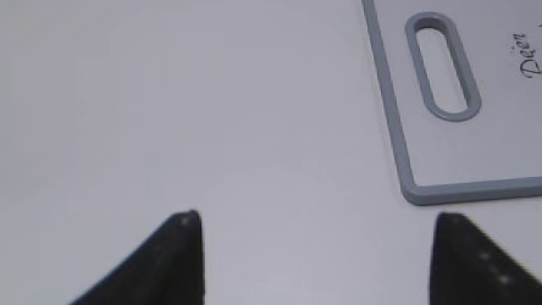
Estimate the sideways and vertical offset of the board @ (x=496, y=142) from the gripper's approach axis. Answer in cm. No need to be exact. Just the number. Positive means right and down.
[12, 10]
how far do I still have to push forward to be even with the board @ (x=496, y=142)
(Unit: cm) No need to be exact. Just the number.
27
